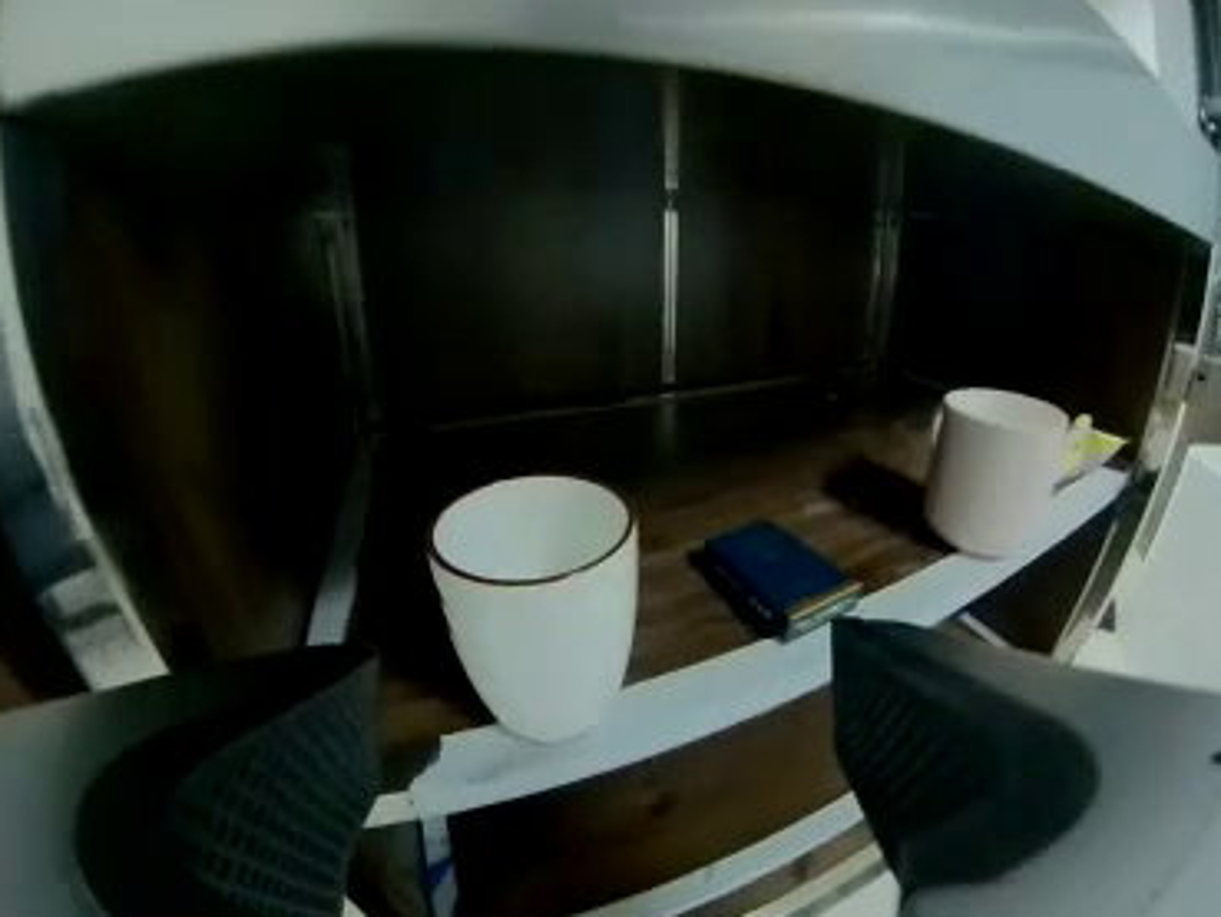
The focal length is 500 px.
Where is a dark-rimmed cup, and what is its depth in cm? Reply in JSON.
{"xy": [534, 600], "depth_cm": 15.7}
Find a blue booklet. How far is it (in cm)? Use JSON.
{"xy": [785, 571], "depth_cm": 26.2}
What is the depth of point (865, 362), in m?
0.730
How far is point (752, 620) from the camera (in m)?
0.250
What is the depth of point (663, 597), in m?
0.270
